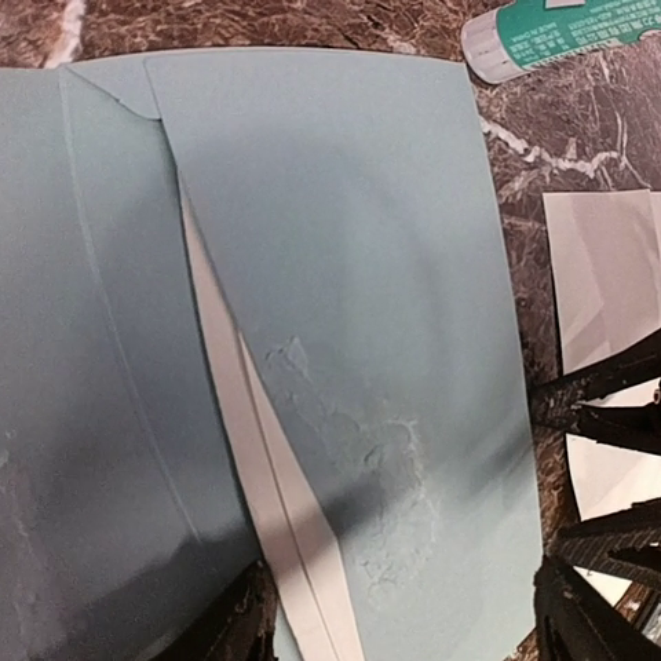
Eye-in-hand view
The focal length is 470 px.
**In a mirror-image copy of the picture, is the glue stick at [519, 37] farther right than the envelope at [329, 172]?**
no

**Which way, right or left, would the glue stick at [519, 37] travel in the picture if someone kicked it straight away from the envelope at [329, 172]?**
right

